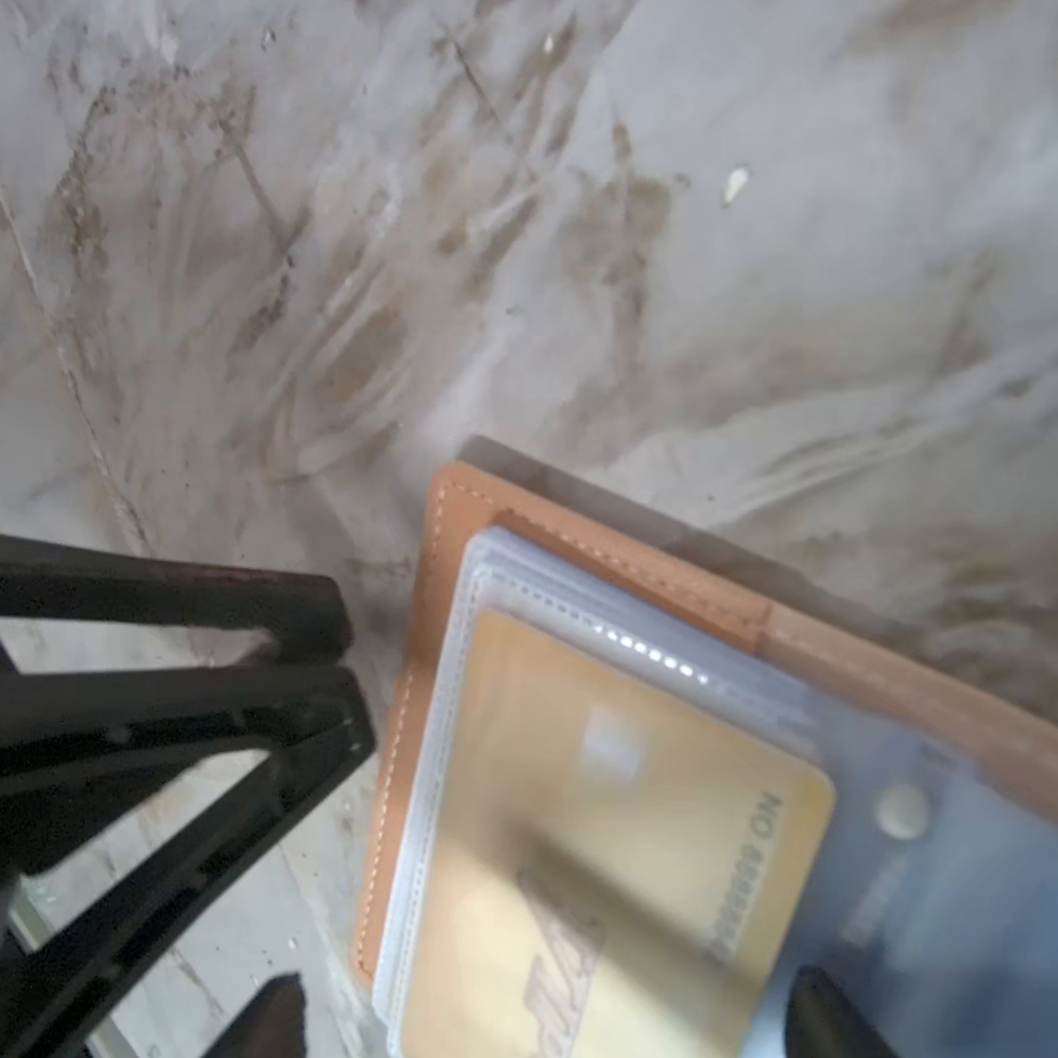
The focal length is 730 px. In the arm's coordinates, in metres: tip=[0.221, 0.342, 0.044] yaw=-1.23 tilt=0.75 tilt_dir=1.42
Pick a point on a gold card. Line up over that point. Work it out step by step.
Gold card: at (602, 921)
Going straight down, the gripper lands at: (599, 962)
Offset right in the picture ≈ 0.000 m
Offset up in the picture ≈ 0.006 m
Picture right, in the arm's axes = (cos(yaw), sin(yaw)) = (cos(-1.23), sin(-1.23)) = (0.334, -0.942)
Picture up, in the arm's axes = (-sin(yaw), cos(yaw)) = (0.942, 0.334)
Move = offset right × picture right + offset up × picture up = 0.000 × (0.334, -0.942) + 0.006 × (0.942, 0.334) = (0.006, 0.002) m
Target = tip + move = (0.221, 0.342) + (0.006, 0.002) = (0.227, 0.344) m
Length of the move = √(0.006² + 0.002²) = 0.006 m
Lined up to begin with (within 0.02 m)? 0.006 < 0.02, so yes
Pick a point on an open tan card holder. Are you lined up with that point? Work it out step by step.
Open tan card holder: at (1040, 742)
Going straight down, the gripper lands at: (599, 962)
Offset right in the picture ≈ 0.048 m
Offset up in the picture ≈ 0.038 m
Picture right, in the arm's axes = (cos(yaw), sin(yaw)) = (cos(-1.23), sin(-1.23)) = (0.334, -0.942)
Picture up, in the arm's axes = (-sin(yaw), cos(yaw)) = (0.942, 0.334)
Move = offset right × picture right + offset up × picture up = 0.048 × (0.334, -0.942) + 0.038 × (0.942, 0.334) = (0.052, -0.033) m
Target = tip + move = (0.221, 0.342) + (0.052, -0.033) = (0.273, 0.309) m
Length of the move = √(0.052² + (-0.033)²) = 0.062 m
Lined up (within 0.02 m)? 0.062 ≥ 0.02, so no
